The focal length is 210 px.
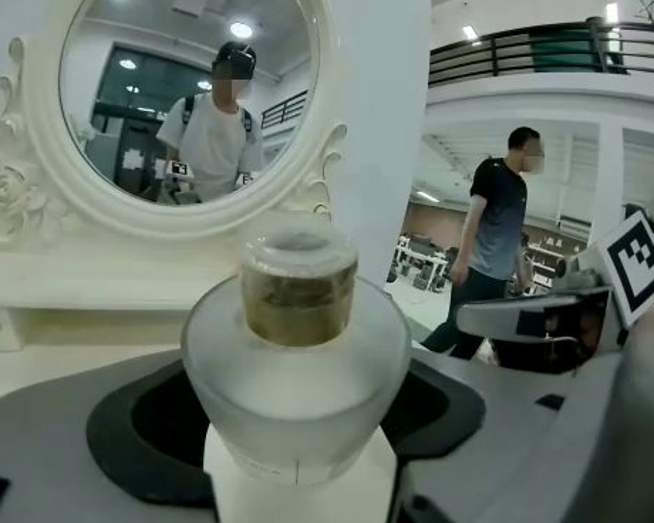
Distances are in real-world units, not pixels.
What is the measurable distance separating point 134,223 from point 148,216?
0.077 ft

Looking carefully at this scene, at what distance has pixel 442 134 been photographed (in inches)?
109.51

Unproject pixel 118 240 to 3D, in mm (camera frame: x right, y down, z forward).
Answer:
(-296, -23, 221)

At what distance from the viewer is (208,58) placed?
0.241m

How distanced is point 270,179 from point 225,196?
0.272ft

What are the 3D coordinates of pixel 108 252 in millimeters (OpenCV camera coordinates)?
(-312, -6, 216)

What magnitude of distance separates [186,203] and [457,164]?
4771 millimetres

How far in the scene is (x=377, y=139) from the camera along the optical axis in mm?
531

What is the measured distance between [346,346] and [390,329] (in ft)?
0.071

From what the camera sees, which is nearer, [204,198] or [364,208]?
[204,198]

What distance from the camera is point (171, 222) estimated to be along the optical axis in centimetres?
26.1

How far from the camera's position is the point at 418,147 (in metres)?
0.659

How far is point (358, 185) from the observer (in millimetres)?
538

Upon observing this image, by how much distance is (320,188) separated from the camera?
0.417m

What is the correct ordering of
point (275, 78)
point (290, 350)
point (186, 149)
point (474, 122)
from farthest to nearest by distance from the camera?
point (474, 122), point (275, 78), point (186, 149), point (290, 350)

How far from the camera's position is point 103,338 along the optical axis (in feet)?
0.638

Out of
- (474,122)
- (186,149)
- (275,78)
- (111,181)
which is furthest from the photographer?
(474,122)

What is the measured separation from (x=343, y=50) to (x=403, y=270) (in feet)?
16.887

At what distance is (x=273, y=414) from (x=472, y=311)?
0.609 feet

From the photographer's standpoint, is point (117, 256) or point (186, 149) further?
point (186, 149)

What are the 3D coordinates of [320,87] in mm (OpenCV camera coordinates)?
(-2, -342, 346)

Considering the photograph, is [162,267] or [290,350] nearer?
[290,350]

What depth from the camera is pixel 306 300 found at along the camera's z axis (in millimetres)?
61
